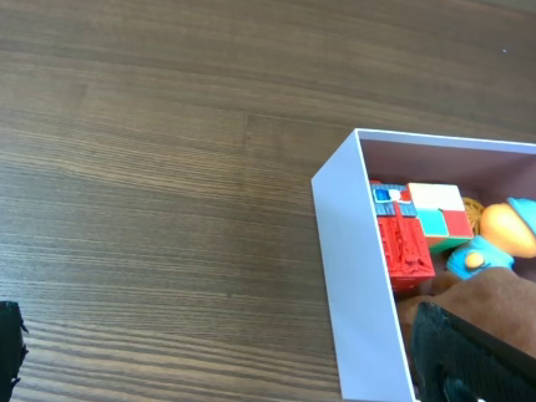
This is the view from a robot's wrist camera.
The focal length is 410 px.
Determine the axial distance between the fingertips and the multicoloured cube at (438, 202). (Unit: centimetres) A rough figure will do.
23 centimetres or so.
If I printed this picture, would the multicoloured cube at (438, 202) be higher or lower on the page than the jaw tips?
In the picture, the multicoloured cube at (438, 202) appears higher than the jaw tips.
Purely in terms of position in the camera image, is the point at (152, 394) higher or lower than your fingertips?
The point at (152, 394) is lower in the camera image.
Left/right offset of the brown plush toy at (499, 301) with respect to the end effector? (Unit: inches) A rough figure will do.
7 inches to the right.
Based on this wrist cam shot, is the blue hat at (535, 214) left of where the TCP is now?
nope
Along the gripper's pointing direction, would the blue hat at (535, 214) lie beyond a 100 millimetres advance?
yep
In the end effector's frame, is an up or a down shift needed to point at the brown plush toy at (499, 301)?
In the tool frame, pointing straight at the brown plush toy at (499, 301) requires the gripper to move down.
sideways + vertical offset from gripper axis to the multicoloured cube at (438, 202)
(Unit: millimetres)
Shift 188 millimetres to the right and 97 millimetres down.
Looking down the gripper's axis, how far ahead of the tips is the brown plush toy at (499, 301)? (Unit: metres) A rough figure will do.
Looks like 0.13 metres.
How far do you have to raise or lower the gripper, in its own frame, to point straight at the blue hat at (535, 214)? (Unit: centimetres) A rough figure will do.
In the tool frame, the vertical correction needed to align with the blue hat at (535, 214) is 10 centimetres down.
